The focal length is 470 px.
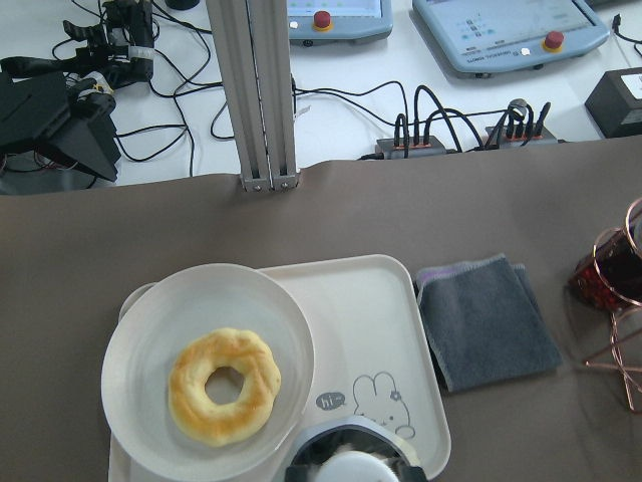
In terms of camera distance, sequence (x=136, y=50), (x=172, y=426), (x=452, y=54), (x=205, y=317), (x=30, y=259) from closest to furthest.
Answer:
1. (x=172, y=426)
2. (x=205, y=317)
3. (x=30, y=259)
4. (x=136, y=50)
5. (x=452, y=54)

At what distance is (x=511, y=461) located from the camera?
0.427m

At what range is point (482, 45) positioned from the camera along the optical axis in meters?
0.804

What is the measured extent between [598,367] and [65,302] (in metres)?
0.554

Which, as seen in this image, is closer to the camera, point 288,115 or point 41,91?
point 288,115

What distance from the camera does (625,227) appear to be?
0.421 metres

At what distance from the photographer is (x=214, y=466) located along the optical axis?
1.351ft

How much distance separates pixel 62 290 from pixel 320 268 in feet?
0.911

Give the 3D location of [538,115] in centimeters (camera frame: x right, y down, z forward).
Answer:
(35.5, -20.9, 76.4)

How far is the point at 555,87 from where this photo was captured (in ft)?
2.613

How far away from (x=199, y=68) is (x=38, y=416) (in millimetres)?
598

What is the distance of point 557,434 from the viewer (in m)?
0.439

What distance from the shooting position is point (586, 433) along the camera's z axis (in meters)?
0.439

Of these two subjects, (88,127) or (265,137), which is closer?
(265,137)

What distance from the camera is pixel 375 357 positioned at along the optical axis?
1.537ft

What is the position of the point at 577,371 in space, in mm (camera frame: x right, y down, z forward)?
(257, 128, 468)

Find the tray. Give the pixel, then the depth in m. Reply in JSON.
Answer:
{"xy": [371, 321], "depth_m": 0.486}

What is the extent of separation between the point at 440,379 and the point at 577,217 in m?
0.264

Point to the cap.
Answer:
[346,469]
